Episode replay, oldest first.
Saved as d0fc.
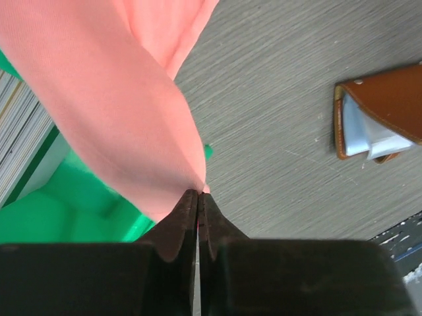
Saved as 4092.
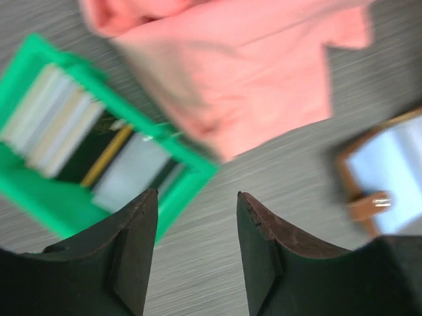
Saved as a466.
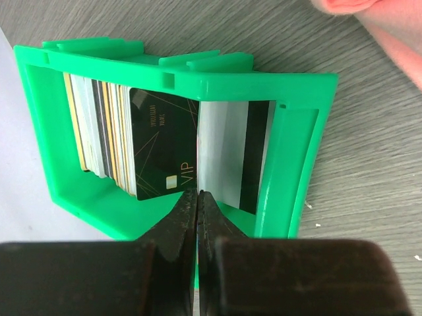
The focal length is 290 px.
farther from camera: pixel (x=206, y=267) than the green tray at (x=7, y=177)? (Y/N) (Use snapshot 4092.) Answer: Y
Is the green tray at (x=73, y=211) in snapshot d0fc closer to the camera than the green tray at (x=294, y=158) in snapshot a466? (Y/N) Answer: N
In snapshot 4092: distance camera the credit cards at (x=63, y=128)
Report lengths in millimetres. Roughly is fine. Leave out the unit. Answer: 260
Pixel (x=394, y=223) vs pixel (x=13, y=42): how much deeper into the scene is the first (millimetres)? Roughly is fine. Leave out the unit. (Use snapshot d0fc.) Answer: 249
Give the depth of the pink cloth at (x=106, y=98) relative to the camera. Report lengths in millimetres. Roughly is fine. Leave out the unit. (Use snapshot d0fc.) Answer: 125
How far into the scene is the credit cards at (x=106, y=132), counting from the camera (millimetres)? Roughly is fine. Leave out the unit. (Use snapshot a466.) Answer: 184
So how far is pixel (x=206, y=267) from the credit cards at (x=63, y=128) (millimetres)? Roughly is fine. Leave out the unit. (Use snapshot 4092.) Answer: 206
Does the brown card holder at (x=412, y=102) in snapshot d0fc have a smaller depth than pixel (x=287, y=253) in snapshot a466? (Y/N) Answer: N
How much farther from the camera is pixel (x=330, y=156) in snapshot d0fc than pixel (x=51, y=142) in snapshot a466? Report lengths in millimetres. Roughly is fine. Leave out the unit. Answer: 85
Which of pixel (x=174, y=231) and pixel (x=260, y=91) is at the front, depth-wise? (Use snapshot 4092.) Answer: pixel (x=260, y=91)
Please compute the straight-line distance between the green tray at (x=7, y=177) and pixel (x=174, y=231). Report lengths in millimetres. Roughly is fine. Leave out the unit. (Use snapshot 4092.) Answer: 164
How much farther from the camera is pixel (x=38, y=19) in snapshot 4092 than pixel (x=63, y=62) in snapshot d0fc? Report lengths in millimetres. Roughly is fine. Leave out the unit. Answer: 158
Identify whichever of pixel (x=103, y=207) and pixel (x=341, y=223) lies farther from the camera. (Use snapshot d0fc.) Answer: pixel (x=341, y=223)
